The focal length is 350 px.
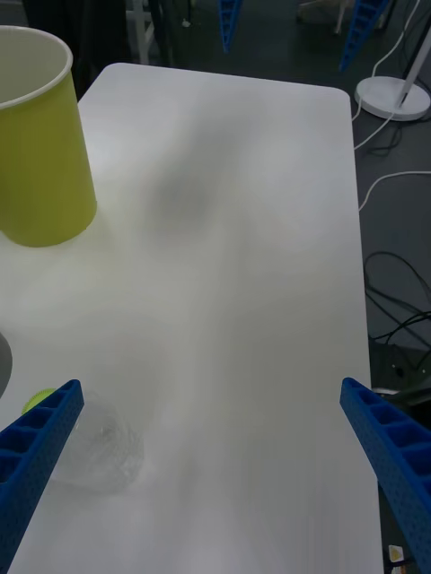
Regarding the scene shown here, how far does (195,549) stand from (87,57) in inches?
69.42

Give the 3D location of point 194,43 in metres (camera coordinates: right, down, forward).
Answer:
(-0.158, -1.959, 2.786)

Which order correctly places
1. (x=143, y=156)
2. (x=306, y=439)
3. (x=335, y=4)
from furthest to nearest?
1. (x=335, y=4)
2. (x=143, y=156)
3. (x=306, y=439)

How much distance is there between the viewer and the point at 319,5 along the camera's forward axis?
127.45 inches

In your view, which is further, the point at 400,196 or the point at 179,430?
the point at 400,196

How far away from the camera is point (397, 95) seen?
7.237 ft

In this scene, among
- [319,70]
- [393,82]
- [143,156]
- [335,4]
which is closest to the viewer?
[143,156]

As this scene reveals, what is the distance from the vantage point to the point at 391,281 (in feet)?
4.877

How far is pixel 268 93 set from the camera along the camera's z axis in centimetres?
83.6

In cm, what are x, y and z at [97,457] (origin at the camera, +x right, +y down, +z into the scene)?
(-8.4, 12.1, 25.1)

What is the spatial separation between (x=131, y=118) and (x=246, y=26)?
9.654 feet

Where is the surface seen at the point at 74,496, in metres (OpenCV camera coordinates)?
(-0.145, 0.215, 0.362)

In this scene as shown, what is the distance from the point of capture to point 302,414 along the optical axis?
0.417 metres

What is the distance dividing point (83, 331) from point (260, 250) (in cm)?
28.9

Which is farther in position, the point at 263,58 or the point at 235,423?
the point at 263,58

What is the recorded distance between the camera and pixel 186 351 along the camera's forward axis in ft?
1.503

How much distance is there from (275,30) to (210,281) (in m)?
3.279

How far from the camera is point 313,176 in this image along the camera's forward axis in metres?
0.668

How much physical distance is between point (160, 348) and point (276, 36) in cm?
329.3

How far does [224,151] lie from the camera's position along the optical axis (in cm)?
70.0

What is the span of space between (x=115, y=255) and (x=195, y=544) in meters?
0.387

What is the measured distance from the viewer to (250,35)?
2.881 metres
